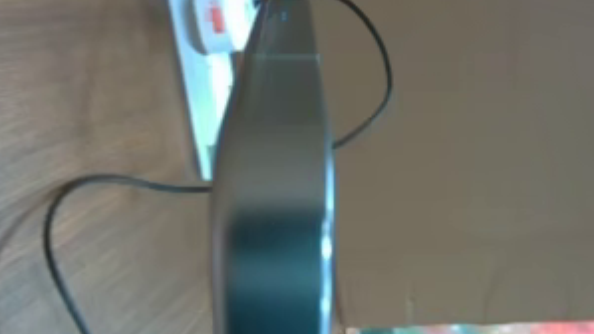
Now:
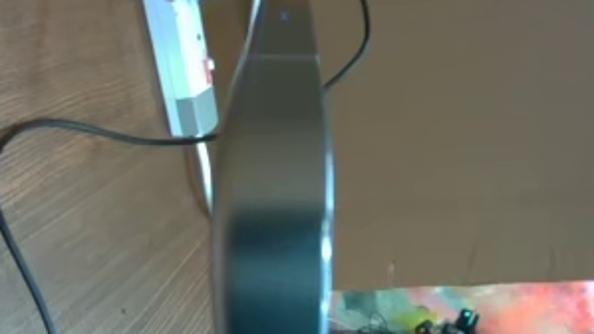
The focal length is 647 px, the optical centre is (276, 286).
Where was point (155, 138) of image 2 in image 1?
[187, 184]
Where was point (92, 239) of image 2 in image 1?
[129, 278]
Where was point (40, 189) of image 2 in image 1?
[85, 232]
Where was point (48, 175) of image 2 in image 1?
[92, 219]
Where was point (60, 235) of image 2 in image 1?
[101, 274]
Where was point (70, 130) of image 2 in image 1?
[112, 176]
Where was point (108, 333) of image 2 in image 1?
out of view
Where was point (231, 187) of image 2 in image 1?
on the gripper
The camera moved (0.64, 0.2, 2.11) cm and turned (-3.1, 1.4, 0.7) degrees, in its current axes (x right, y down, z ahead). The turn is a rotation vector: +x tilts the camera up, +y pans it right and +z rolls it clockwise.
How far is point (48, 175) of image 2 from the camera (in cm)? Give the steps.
In image 1: (92, 219)
Lens distortion: small
With the camera's turn undone = (92, 219) rotated by (3.1, -1.4, -0.7) degrees = (72, 185)
Parallax in x = 72 - 48 = 24 px
Pixels from centre = 72 - 276 = -204 px
Depth = (focal length * move right - pixels from centre * move ahead) / parallax = (647 * 0.64 - (-204) * 2.11) / 24 = (414.08 - (-430.44)) / 24 = 844.52 / 24 = 35.2 cm
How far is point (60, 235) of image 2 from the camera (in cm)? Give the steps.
In image 1: (101, 274)
Lens distortion: small
With the camera's turn undone = (101, 274) rotated by (3.1, -1.4, -0.7) degrees = (83, 241)
Parallax in x = 83 - 60 = 23 px
Pixels from centre = 83 - 276 = -193 px
Depth = (focal length * move right - pixels from centre * move ahead) / parallax = (647 * 0.64 - (-193) * 2.11) / 23 = (414.08 - (-407.23)) / 23 = 821.31 / 23 = 35.7 cm
